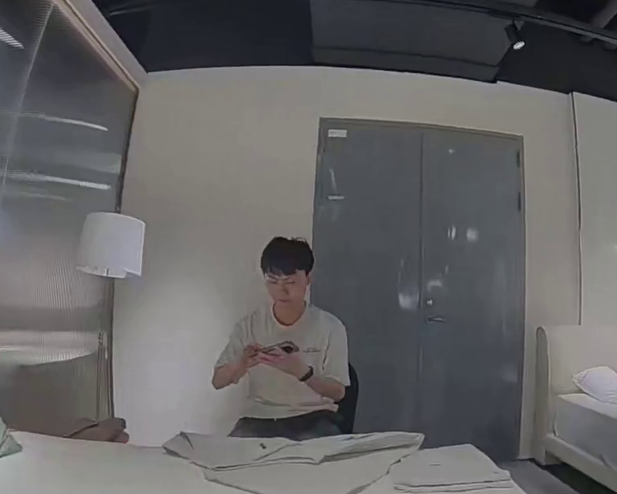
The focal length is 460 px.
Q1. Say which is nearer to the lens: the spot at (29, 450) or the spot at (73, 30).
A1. That's the spot at (29, 450).

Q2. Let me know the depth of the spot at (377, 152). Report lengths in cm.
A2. Somewhere near 310 cm.

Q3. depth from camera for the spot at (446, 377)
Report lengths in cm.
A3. About 279 cm.

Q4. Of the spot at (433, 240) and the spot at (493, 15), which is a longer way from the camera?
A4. The spot at (433, 240) is deeper.

